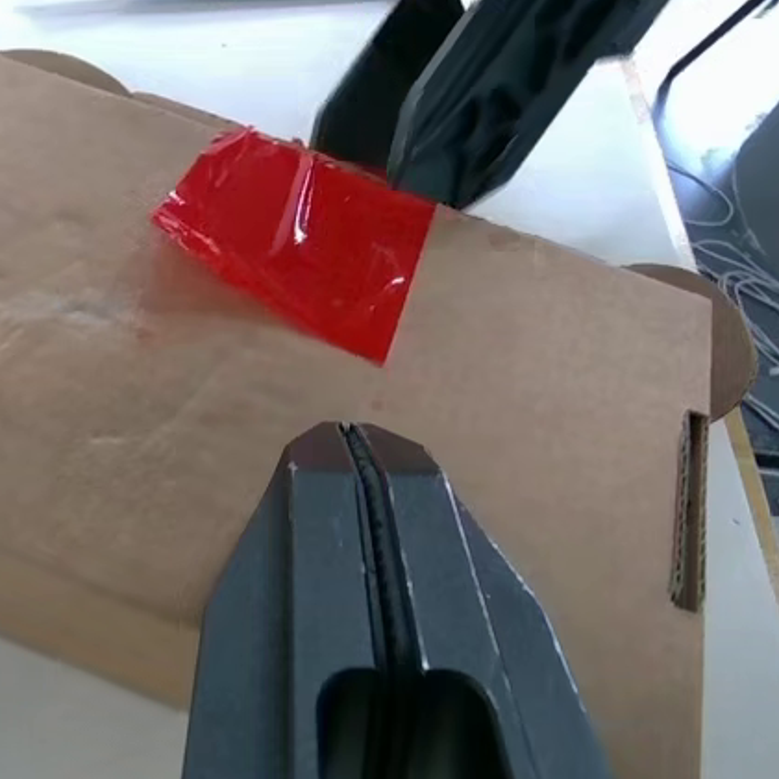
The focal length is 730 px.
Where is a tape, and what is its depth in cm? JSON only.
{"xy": [302, 243], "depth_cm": 11.8}
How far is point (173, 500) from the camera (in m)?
0.104
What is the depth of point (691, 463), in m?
0.120
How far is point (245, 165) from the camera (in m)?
0.137
